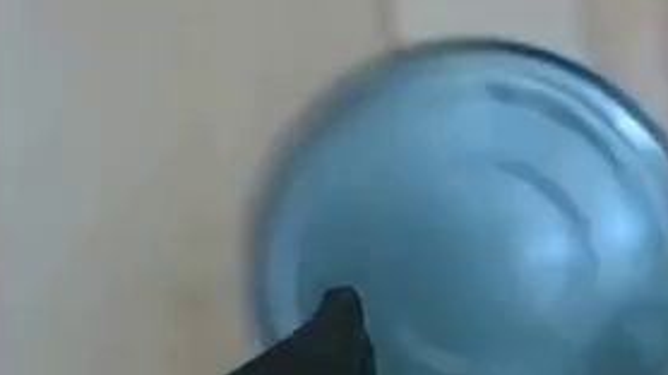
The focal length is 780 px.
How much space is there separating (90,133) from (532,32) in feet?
0.336

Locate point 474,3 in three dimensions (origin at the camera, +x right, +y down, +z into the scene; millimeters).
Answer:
(33, -43, 180)

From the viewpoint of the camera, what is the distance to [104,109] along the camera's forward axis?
0.188 metres

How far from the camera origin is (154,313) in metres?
0.181

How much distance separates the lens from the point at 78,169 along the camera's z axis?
0.188 metres

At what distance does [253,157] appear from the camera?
18.3 cm

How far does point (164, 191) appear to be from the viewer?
0.184 metres

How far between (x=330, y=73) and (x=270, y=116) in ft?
0.055

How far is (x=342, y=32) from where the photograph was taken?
0.183 meters

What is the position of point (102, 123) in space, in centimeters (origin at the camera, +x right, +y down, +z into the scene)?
(-5.0, -1.4, 18.8)

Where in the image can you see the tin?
(484, 263)

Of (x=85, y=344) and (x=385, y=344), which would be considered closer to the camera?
(x=385, y=344)

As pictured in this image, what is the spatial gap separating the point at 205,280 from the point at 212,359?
0.057ft

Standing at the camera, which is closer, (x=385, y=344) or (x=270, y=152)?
(x=385, y=344)

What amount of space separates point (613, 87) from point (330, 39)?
0.066 m

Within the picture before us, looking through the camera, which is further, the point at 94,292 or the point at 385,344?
the point at 94,292

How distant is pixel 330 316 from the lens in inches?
3.93

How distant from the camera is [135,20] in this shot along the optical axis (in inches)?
7.48
